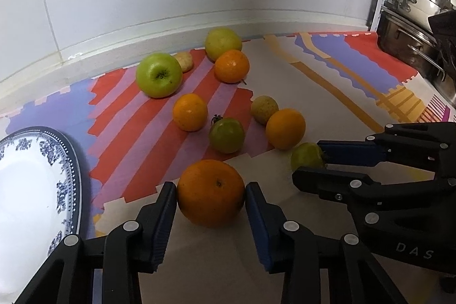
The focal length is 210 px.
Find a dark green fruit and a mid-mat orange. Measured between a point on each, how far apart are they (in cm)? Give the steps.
Dark green fruit: at (226, 135), depth ~ 15.7 cm
Mid-mat orange: at (190, 112), depth ~ 17.1 cm
Difference in the image plane ~ 3.5 cm
Depth difference = 17.1 - 15.7 = 1.4 cm
Total distance = sqrt(difference in the image plane**2 + depth difference**2) = sqrt(3.5**2 + 1.4**2) = 3.8 cm
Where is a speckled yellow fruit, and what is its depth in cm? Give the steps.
Pixel: (264, 109)
Edge pixels: (254, 118), (272, 97)
Span in the image = sqrt((272 - 254)**2 + (118 - 97)**2) = 28 px
Real span ~ 2.6 cm
Distance from the camera = focal length * real span / span in the image = 210 * 2.6 / 28 = 19.5 cm
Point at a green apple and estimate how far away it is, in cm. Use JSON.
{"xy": [159, 75], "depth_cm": 19.6}
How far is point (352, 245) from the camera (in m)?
0.06
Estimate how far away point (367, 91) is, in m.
0.24
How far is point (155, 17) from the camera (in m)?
0.24
